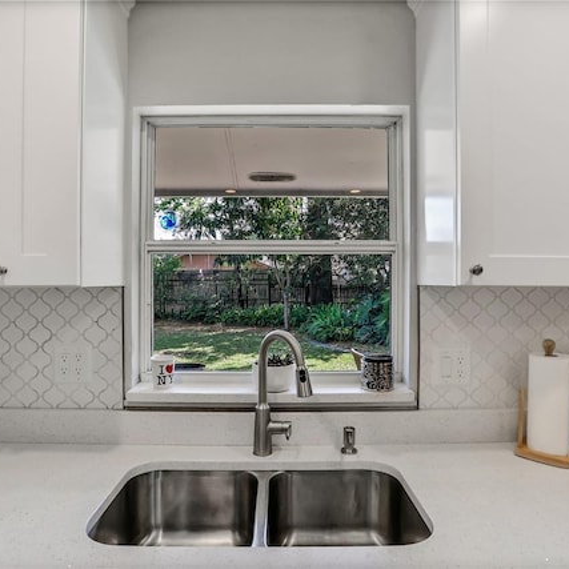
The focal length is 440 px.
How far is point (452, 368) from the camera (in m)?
1.54
